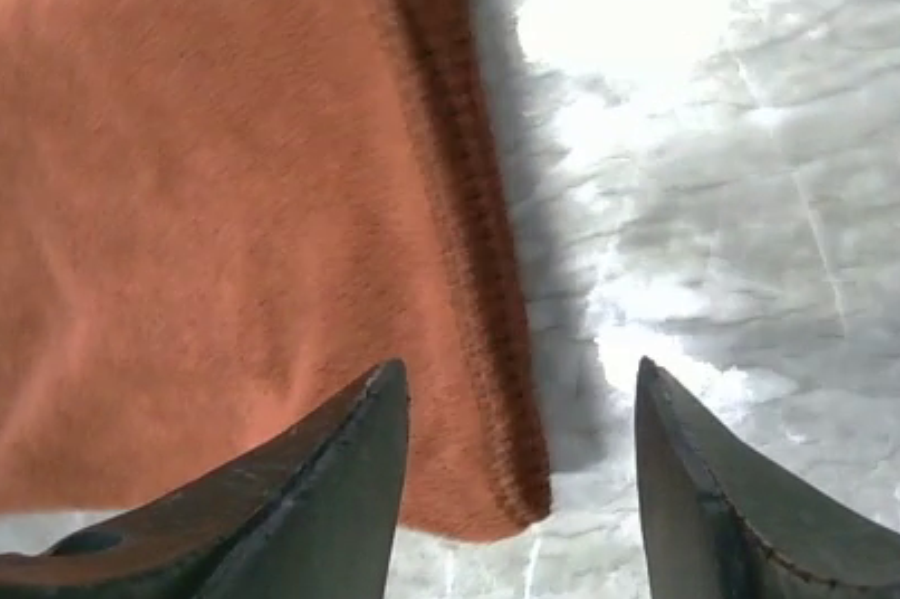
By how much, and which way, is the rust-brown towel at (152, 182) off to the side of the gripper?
Left 9.7 centimeters.
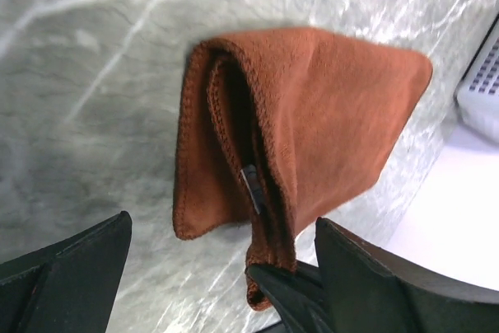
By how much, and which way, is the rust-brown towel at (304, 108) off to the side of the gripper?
Right 4.9 centimeters.
